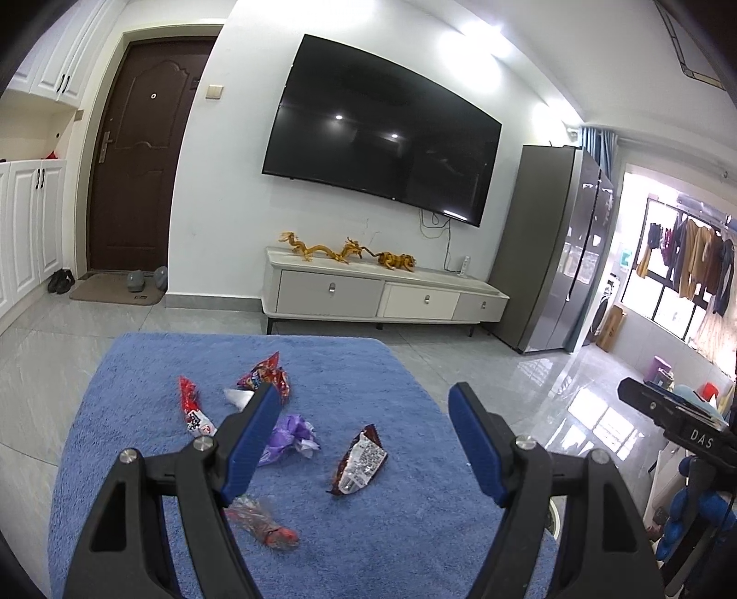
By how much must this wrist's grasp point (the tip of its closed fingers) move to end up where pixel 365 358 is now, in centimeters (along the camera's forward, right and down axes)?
(44.7, 0.4, 6.3)

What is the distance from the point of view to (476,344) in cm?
205.5

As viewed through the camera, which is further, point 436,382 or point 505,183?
point 505,183

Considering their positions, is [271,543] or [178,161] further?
[178,161]

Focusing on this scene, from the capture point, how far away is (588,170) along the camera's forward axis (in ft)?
4.915

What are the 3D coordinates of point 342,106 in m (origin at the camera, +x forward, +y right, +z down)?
(1.268, -0.121, -1.131)

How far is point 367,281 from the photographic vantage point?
1558 millimetres

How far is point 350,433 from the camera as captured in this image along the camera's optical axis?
1.230 ft

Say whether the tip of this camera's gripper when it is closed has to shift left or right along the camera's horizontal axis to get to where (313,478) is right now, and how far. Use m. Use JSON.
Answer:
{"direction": "left", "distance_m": 0.060}

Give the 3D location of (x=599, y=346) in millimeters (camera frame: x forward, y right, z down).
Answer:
(2940, 3324, 503)

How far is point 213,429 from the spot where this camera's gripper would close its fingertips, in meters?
0.286

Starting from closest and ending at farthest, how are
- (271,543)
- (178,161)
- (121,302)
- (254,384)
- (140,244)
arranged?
(271,543) < (254,384) < (178,161) < (121,302) < (140,244)

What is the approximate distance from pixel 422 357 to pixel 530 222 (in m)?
1.464

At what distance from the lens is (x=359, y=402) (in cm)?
44.6

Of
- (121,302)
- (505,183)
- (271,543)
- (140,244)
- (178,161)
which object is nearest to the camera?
(271,543)

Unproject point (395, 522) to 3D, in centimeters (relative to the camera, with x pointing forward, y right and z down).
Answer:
(25.2, 3.5, 23.8)

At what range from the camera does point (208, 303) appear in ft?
4.970

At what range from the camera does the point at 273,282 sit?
1348mm

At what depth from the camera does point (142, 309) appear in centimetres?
130.3

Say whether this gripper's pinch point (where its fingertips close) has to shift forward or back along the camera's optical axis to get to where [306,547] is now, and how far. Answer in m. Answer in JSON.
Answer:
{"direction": "forward", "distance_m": 0.072}

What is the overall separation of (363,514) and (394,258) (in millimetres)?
1593

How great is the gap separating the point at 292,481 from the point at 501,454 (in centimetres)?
29.0

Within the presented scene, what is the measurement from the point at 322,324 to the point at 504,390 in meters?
1.190

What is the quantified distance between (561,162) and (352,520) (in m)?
2.499

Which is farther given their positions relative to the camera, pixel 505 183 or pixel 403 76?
pixel 505 183

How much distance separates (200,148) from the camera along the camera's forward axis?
45.05 inches

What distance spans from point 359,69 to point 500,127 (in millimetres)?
1196
